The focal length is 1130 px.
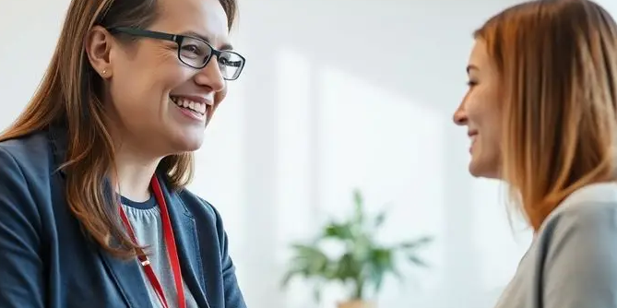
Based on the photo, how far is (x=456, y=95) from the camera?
508 cm

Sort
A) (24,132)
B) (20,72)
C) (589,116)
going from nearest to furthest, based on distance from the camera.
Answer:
(589,116) → (24,132) → (20,72)

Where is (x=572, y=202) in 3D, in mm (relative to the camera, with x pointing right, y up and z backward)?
(290, -53, -1251)

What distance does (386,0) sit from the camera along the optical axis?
5.11m

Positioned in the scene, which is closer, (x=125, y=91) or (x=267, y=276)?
(x=125, y=91)

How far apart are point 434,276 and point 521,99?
3.68 m

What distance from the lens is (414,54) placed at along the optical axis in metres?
5.09

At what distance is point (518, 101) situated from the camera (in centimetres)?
135

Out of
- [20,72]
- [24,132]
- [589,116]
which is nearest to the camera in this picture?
[589,116]

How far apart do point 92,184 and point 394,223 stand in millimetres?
3456

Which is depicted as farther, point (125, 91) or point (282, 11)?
point (282, 11)

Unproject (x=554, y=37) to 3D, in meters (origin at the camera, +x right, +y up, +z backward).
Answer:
(0.29, 0.14, -1.34)

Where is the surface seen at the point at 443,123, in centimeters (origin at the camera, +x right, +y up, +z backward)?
(60, 14, -507)

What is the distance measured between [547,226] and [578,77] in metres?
0.18

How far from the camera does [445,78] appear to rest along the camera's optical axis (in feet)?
16.7

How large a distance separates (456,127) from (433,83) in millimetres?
224

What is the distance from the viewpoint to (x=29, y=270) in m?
1.50

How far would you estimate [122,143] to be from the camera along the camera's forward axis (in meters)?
1.79

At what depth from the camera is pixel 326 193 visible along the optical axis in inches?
196

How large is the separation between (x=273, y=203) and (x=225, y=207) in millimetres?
209

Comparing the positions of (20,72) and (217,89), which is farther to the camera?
(20,72)

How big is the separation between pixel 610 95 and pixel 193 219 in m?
0.79

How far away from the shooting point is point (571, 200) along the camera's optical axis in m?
1.26
